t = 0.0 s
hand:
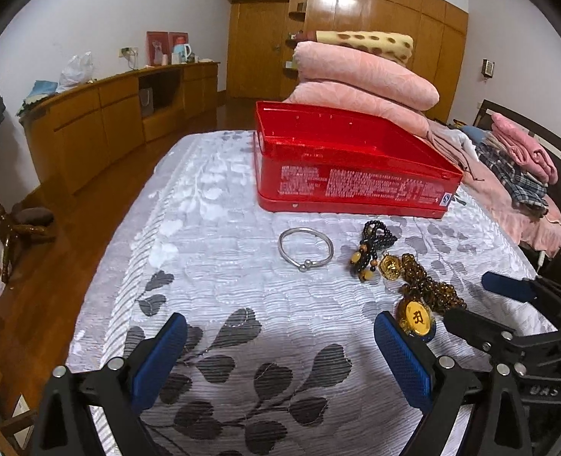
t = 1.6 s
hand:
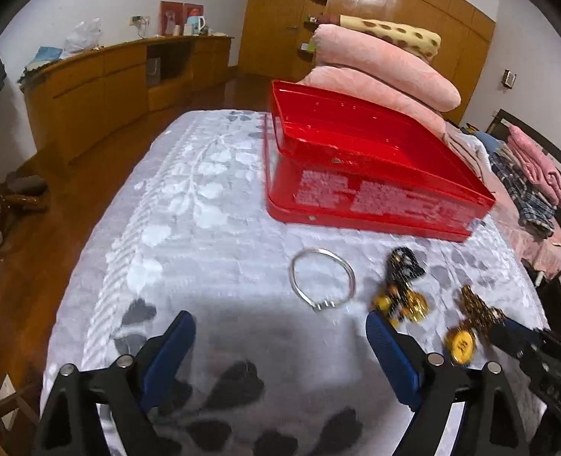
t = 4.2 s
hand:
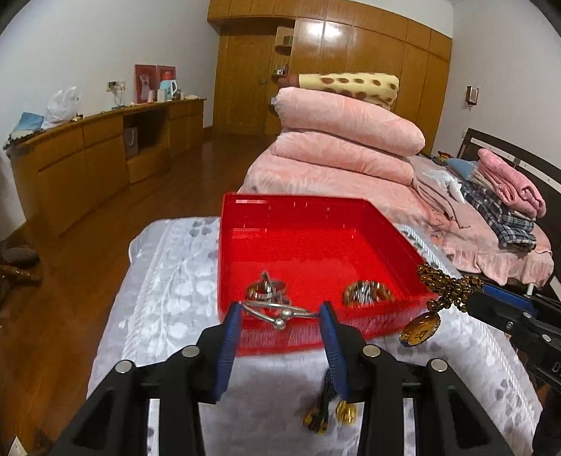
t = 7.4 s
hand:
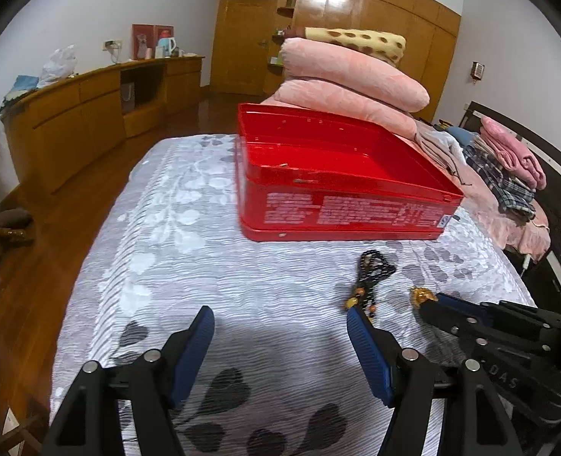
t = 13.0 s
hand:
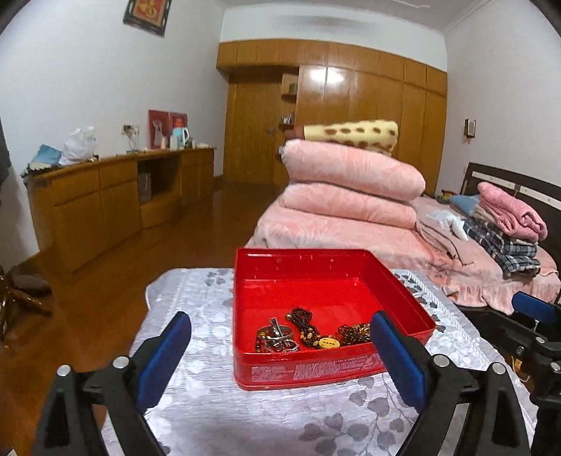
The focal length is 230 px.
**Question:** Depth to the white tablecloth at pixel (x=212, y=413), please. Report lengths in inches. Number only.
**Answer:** 6.8

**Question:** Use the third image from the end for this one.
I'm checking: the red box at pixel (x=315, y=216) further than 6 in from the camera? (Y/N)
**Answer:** Y.

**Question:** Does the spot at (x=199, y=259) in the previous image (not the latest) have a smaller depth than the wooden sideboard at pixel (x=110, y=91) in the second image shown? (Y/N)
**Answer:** Y.

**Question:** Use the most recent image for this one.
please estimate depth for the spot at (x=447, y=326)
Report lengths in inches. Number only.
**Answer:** 12.2

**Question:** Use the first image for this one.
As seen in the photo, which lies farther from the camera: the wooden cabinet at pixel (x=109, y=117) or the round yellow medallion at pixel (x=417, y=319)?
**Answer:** wooden cabinet

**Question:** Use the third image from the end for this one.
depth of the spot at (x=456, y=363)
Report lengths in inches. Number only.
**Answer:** 7.6

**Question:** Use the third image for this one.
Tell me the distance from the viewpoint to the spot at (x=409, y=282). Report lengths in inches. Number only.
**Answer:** 11.2

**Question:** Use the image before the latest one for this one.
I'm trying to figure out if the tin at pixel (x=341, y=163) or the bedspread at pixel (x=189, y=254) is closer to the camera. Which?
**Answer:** bedspread

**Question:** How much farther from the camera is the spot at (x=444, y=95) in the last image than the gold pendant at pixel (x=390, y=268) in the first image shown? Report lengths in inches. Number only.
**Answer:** 91.5

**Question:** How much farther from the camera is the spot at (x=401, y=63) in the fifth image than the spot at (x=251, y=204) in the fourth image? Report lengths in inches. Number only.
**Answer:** 91.4

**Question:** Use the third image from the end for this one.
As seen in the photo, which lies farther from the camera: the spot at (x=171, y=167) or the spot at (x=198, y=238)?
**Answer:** spot at (x=171, y=167)

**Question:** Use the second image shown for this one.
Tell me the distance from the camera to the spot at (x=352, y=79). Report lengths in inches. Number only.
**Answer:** 29.5

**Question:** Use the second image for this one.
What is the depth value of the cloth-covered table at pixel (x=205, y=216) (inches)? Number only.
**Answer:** 6.7

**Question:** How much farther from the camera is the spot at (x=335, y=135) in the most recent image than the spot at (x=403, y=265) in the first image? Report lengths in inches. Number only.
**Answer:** 30.8

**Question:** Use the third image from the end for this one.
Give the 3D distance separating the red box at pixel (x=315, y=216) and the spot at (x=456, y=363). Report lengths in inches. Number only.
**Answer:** 12.7

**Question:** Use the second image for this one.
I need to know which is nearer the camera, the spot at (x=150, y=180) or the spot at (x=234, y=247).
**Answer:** spot at (x=234, y=247)

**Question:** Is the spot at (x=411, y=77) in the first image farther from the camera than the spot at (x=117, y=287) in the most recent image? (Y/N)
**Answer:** N.

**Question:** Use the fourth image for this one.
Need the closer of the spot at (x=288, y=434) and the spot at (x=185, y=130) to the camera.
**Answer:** spot at (x=288, y=434)

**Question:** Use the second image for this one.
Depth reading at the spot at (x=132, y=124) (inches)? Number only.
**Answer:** 51.7

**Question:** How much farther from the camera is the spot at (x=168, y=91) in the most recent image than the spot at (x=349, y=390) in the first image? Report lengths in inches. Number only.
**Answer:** 80.6

